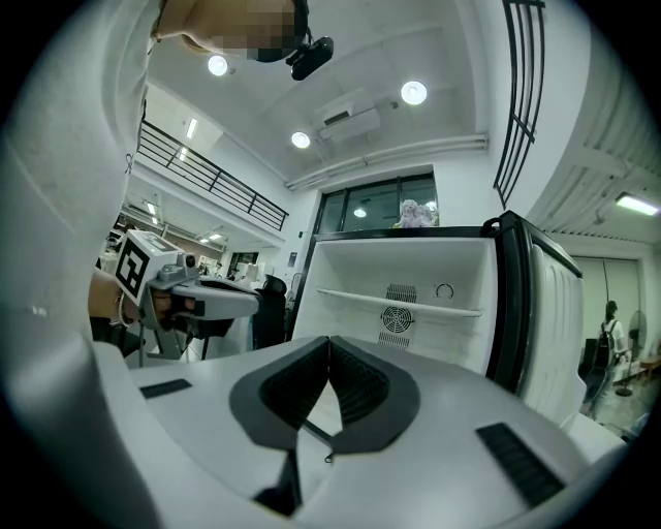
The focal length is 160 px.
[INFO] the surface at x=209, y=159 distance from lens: 306 centimeters
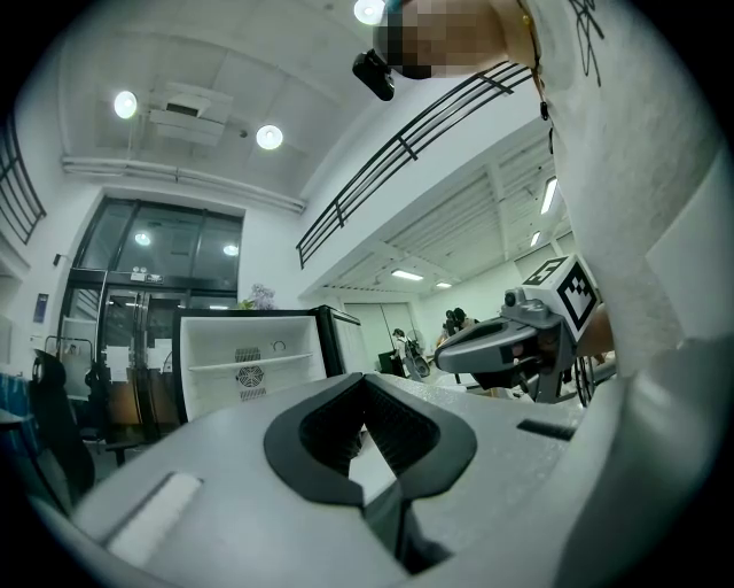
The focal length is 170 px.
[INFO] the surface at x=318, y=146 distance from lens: 319 centimeters
